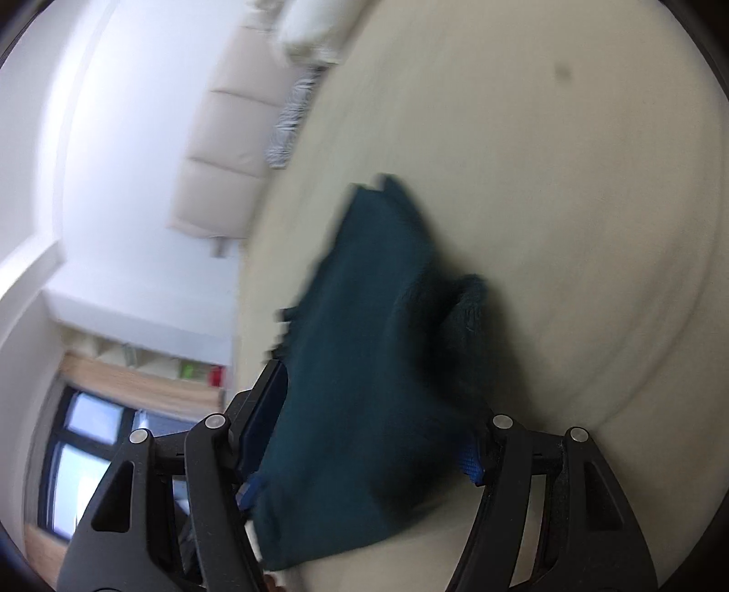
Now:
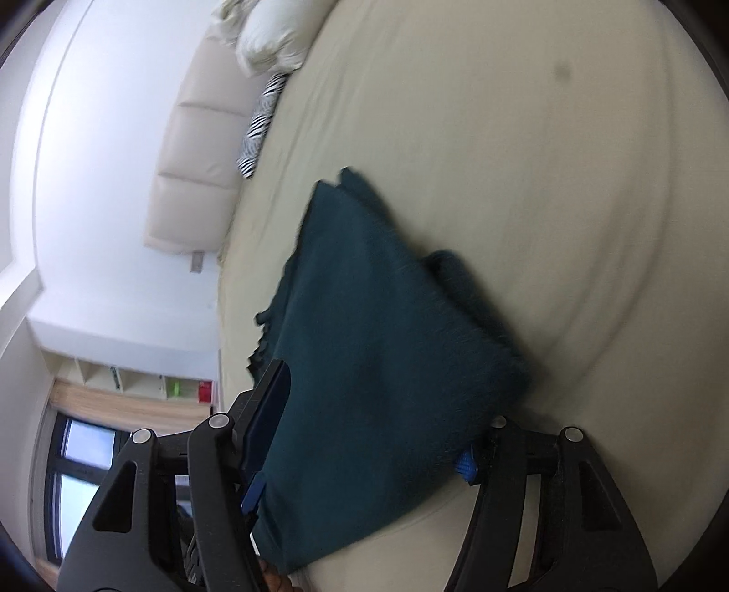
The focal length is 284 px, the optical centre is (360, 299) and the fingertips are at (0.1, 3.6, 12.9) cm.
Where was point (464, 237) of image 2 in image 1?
[506, 263]
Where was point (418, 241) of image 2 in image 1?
[457, 260]
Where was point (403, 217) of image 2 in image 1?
[444, 233]
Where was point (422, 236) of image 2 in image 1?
[463, 255]
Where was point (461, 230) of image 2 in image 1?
[504, 254]
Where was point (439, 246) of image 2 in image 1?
[477, 269]
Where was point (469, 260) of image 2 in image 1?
[505, 289]
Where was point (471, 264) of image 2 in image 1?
[506, 293]
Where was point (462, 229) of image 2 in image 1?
[505, 253]
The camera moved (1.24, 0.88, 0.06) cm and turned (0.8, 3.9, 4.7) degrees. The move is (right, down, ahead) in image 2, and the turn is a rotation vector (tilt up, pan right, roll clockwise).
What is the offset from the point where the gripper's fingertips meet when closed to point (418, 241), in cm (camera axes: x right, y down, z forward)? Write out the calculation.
In image 1: (457, 260)
Lens distortion: too large to triangulate
Depth by eye ≈ 17.3 cm
Right of the camera ≈ 3.7 cm
Down from the camera ≈ -3.7 cm
From the fingertips = (right, down, depth) - fingertips = (3.7, -3.7, 17.3) - (0.1, 3.6, 12.9) = (3.6, -7.3, 4.4) cm
Is that point where the fingertips would close? no
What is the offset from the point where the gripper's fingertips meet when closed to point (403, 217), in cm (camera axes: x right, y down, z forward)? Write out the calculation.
In image 1: (444, 233)
Lens distortion: too large to triangulate
Depth by eye ≈ 18.9 cm
Right of the camera ≈ 2.9 cm
Down from the camera ≈ -5.7 cm
From the fingertips = (right, down, depth) - fingertips = (2.9, -5.7, 18.9) - (0.1, 3.6, 12.9) = (2.8, -9.3, 6.0) cm
Is that point where the fingertips would close? no
